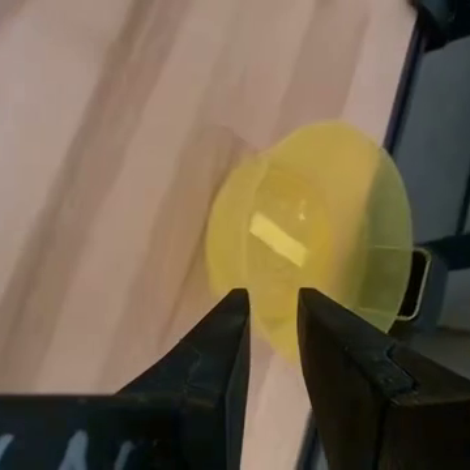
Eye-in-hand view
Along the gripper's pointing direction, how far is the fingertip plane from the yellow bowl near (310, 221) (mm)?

about 143 mm

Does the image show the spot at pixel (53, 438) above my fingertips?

no

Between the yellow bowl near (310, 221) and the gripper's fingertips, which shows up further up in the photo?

the yellow bowl near (310, 221)

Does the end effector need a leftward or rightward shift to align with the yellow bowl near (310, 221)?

right

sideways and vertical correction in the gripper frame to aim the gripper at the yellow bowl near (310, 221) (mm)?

right 32 mm, down 20 mm

